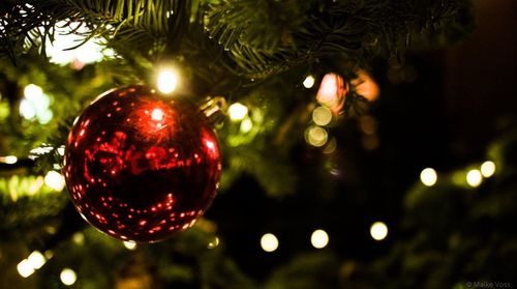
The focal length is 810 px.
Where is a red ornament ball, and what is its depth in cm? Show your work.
Position in the image: (142, 165)
Endpoints: (67, 142), (216, 188)
Apparent size = sqrt((216 - 67)^2 + (188 - 142)^2) = 156 px
Actual size: about 7.0 cm
Distance = focal length * actual size / apparent size = 810 * 7.0 / 156 = 36.3 cm
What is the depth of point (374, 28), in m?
0.356
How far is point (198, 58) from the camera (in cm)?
41.4
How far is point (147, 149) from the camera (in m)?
0.359
